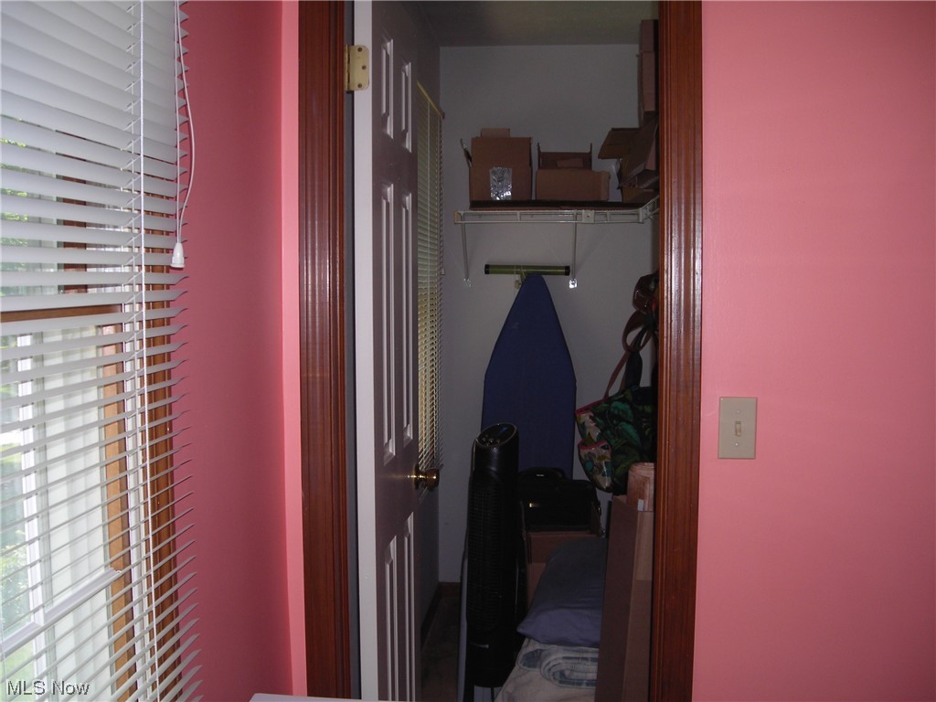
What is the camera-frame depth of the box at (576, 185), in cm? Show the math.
Edges: (535, 185), (609, 185)
Real size across the view ~ 30.8 cm
Apparent size = 609 - 535 = 74 px
Focal length ~ 1030 px
Distance = focal length * real size / apparent size = 1030 * 30.8 / 74 = 428.7 cm
